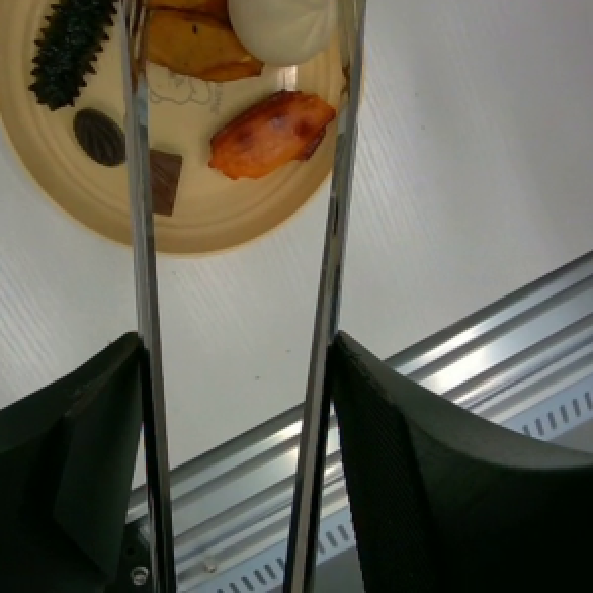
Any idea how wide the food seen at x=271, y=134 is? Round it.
~4 centimetres
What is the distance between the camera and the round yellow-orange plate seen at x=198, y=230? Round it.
~31 centimetres
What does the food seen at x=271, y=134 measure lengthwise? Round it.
~8 centimetres
